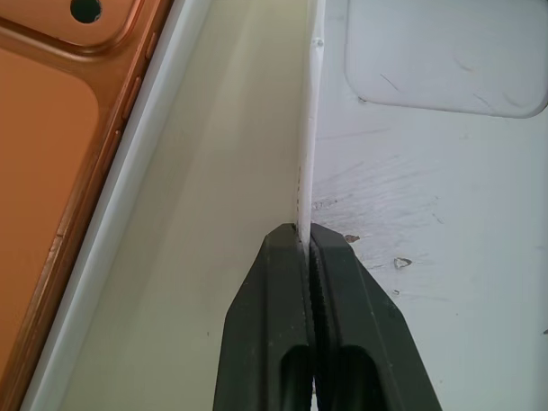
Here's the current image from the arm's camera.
Would the lid located at (452, 166) be more than 6.2 cm from the camera in this shot?
=> yes
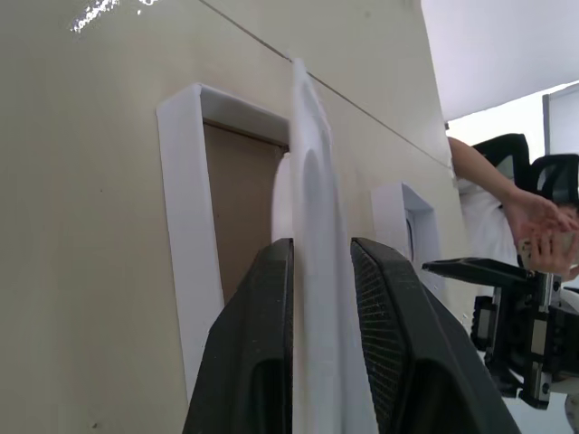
Would the white box located at (185, 236) be more than 7 cm from the camera in this shot?
=> yes
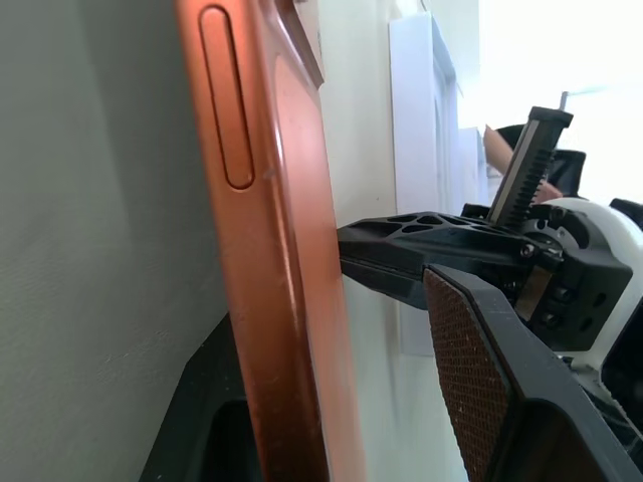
Would the phone located at (271, 250) be more than 3 cm from the camera in this shot?
=> yes
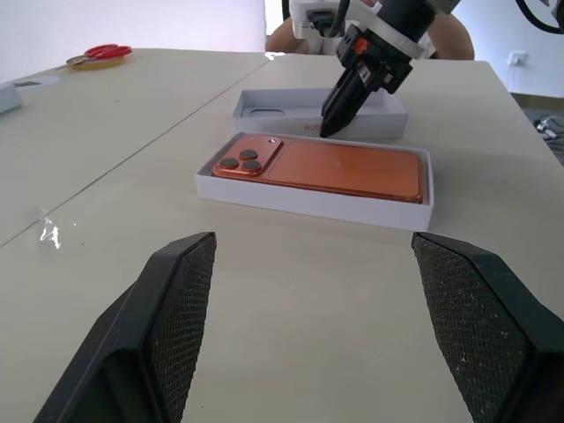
Would the white box located at (311, 200) be more than 10 cm from the camera in this shot?
=> yes
